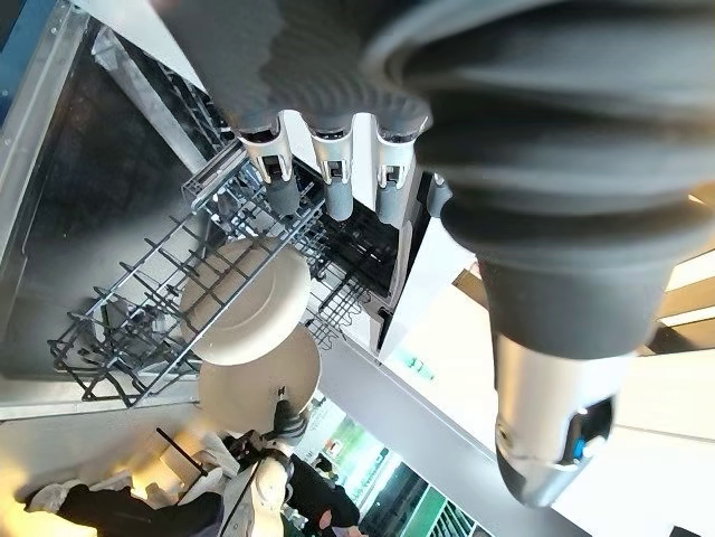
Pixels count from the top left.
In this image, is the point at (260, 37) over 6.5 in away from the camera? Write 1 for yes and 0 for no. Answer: 0
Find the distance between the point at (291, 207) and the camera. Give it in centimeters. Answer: 16.8
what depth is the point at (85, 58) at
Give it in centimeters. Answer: 38.9
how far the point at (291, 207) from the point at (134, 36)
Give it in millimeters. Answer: 300
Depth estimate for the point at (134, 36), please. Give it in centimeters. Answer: 31.9
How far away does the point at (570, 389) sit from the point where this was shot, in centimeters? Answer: 8.5
